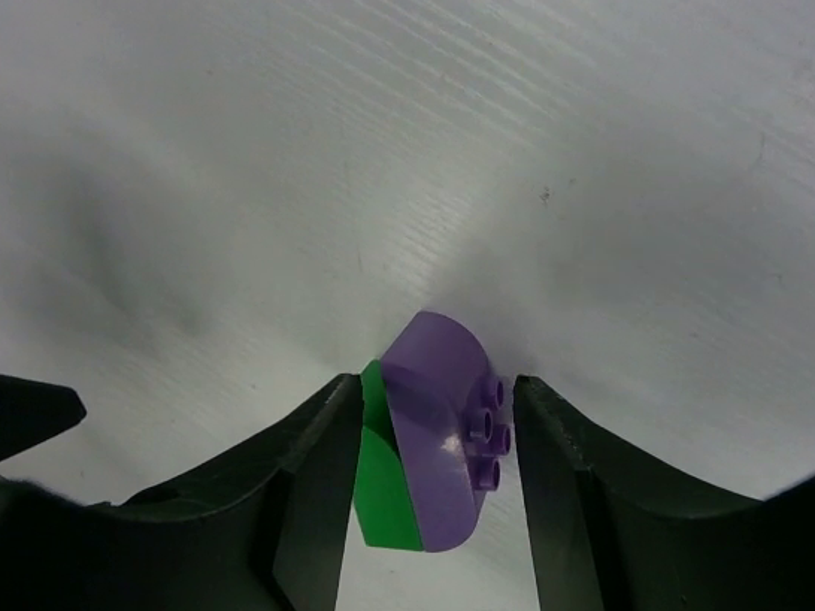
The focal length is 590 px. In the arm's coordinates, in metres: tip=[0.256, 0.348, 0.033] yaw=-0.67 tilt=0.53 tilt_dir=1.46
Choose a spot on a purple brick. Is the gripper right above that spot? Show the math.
Purple brick: at (441, 433)
Going straight down, the gripper lands at: (435, 387)
Error right in the image ≈ 0.002 m
Error up in the image ≈ -0.011 m
Image right, in the arm's axes = (cos(yaw), sin(yaw)) = (cos(-0.67), sin(-0.67)) = (0.784, -0.621)
Image up, in the arm's axes = (-sin(yaw), cos(yaw)) = (0.621, 0.784)
Move = error right * image right + error up * image up = 0.002 * (0.784, -0.621) + (-0.011) * (0.621, 0.784) = (-0.005, -0.010) m
Goal = tip + move = (0.256, 0.348) + (-0.005, -0.010) = (0.251, 0.338) m
Length of the move = sqrt((-0.005)^2 + (-0.010)^2) = 0.011 m
Lined up (within 0.02 m)? 0.011 < 0.02, so yes
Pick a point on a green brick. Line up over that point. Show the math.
Green brick: at (376, 501)
Going straight down, the gripper lands at: (435, 387)
Error right in the image ≈ -0.017 m
Error up in the image ≈ -0.039 m
Image right, in the arm's axes = (cos(yaw), sin(yaw)) = (cos(-0.67), sin(-0.67)) = (0.784, -0.621)
Image up, in the arm's axes = (-sin(yaw), cos(yaw)) = (0.621, 0.784)
Move = error right * image right + error up * image up = -0.017 * (0.784, -0.621) + (-0.039) * (0.621, 0.784) = (-0.038, -0.020) m
Goal = tip + move = (0.256, 0.348) + (-0.038, -0.020) = (0.218, 0.328) m
Length of the move = sqrt((-0.038)^2 + (-0.020)^2) = 0.043 m
Lined up to begin with (within 0.02 m)? 0.043 >= 0.02, so no
